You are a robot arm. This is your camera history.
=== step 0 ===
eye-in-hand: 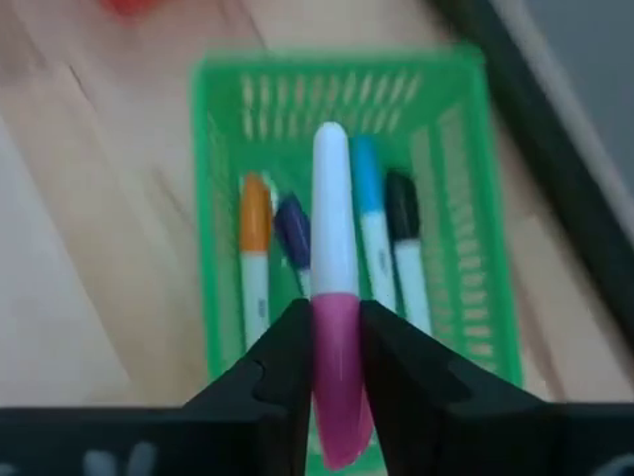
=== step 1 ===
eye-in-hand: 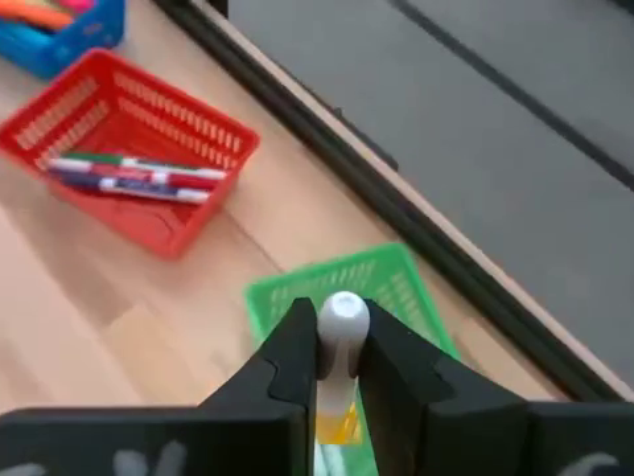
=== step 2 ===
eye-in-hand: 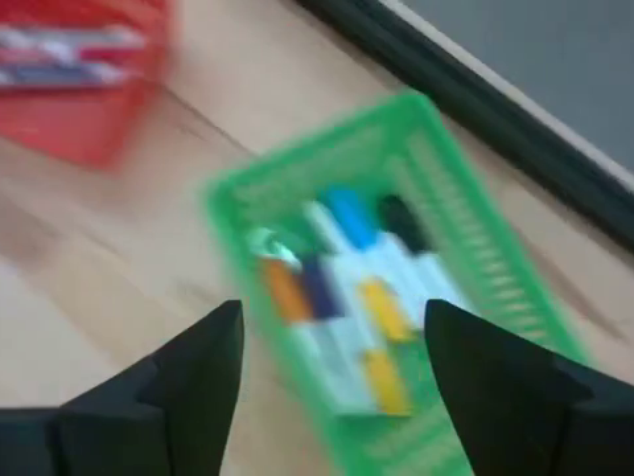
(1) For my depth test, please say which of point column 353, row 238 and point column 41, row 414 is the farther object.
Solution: Point column 353, row 238
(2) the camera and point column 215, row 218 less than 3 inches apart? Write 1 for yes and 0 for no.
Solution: 0
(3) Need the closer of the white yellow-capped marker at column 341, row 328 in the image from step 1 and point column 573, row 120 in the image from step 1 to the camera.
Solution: The white yellow-capped marker at column 341, row 328 in the image from step 1
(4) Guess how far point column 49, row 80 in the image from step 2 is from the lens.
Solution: About 8.8 inches
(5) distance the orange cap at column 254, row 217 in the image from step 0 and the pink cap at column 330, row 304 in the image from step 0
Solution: About 4.0 inches
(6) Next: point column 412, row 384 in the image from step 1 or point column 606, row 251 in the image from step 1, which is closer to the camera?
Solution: Point column 412, row 384 in the image from step 1
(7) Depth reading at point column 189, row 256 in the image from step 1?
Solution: About 12.7 inches
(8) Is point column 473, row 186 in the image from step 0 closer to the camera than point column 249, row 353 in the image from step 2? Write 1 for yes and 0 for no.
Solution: 1
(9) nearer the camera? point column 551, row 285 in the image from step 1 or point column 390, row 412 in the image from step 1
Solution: Point column 390, row 412 in the image from step 1
